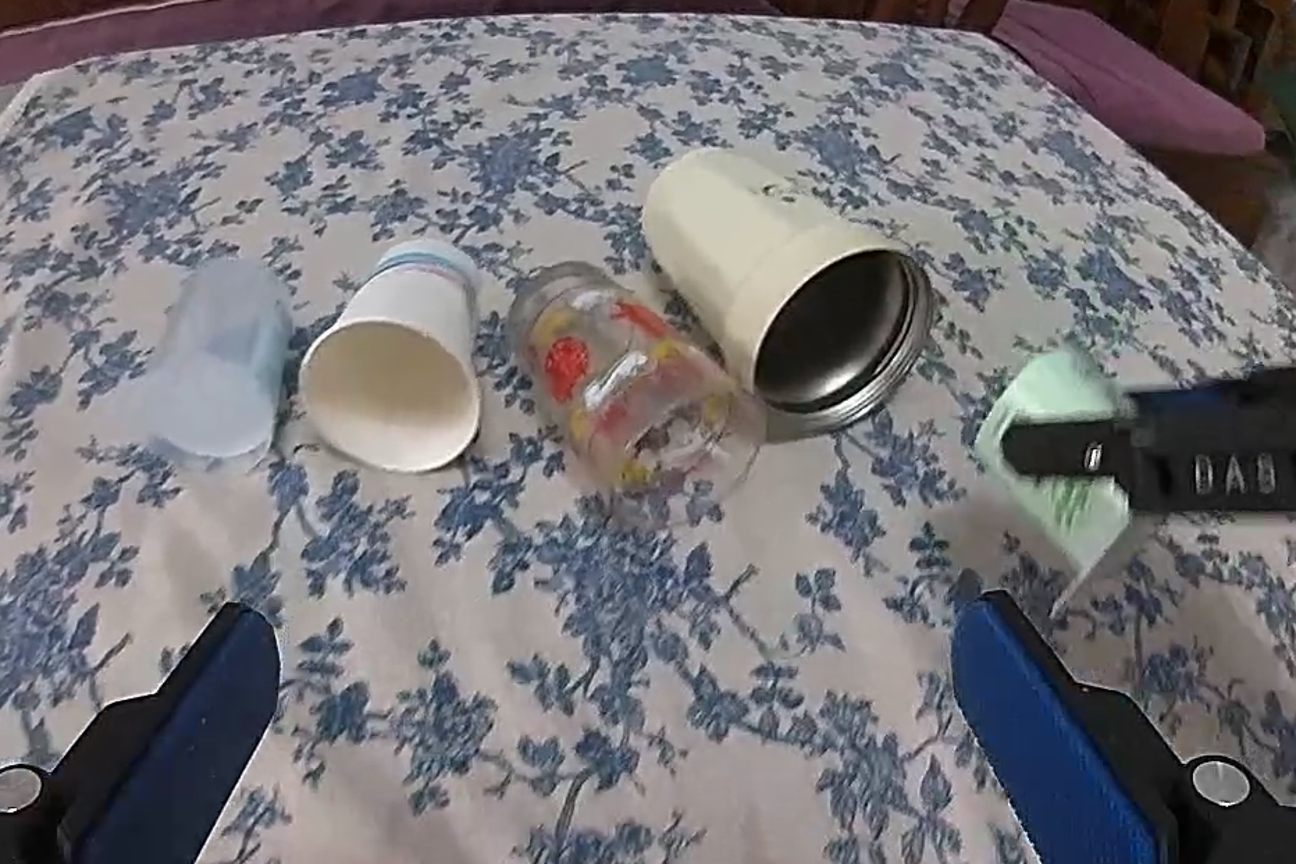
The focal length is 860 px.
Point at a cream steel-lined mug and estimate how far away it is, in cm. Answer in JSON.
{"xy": [780, 285], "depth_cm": 32.7}
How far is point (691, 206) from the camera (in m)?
0.39
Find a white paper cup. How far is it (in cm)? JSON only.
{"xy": [398, 369], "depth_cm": 32.7}
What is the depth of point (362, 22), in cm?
104.7
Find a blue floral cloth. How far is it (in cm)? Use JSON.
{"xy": [551, 814], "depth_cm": 24.0}
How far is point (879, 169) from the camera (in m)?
0.57
